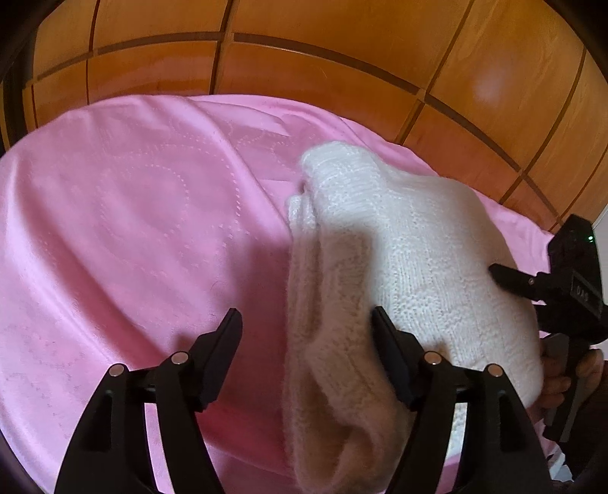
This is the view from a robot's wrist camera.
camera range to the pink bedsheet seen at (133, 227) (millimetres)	158
